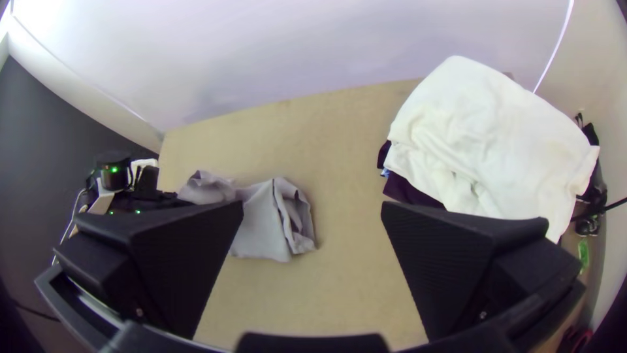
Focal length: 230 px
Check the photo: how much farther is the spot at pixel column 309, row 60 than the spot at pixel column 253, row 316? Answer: about 8 in
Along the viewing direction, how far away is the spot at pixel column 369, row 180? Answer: about 17 in
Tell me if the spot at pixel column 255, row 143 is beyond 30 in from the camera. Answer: no
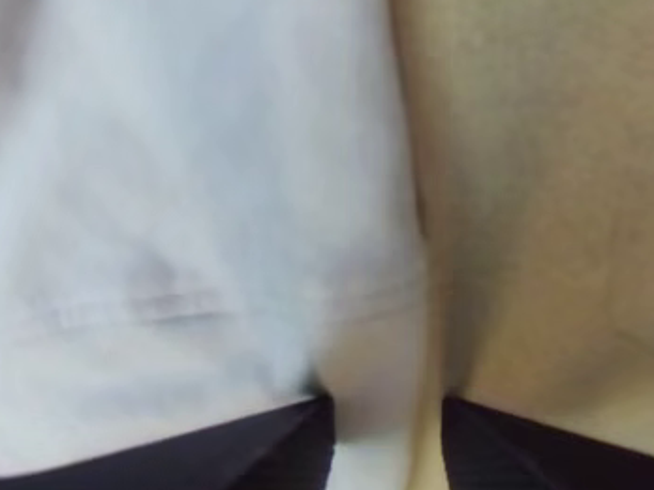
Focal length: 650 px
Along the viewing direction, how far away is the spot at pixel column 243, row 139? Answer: about 4 in
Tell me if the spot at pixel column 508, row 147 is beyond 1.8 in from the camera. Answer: yes
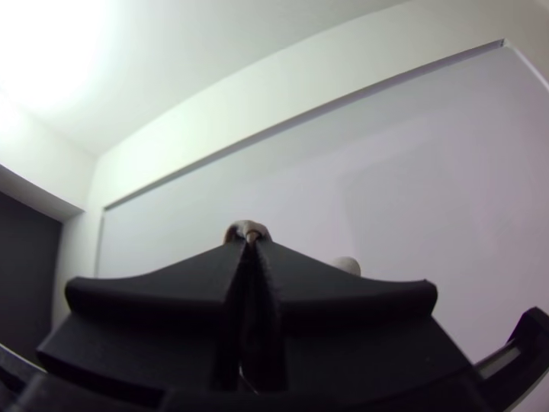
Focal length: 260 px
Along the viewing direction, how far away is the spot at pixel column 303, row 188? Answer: about 28 in
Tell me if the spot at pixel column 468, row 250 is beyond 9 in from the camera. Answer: yes
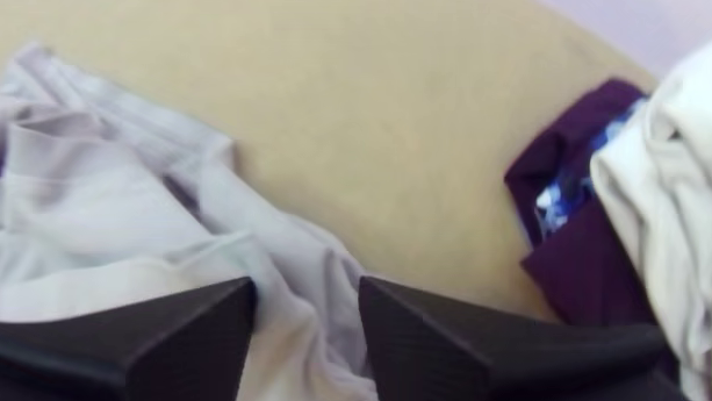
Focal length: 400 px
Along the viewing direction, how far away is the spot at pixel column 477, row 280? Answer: about 9 in
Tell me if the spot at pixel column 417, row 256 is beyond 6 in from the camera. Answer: yes
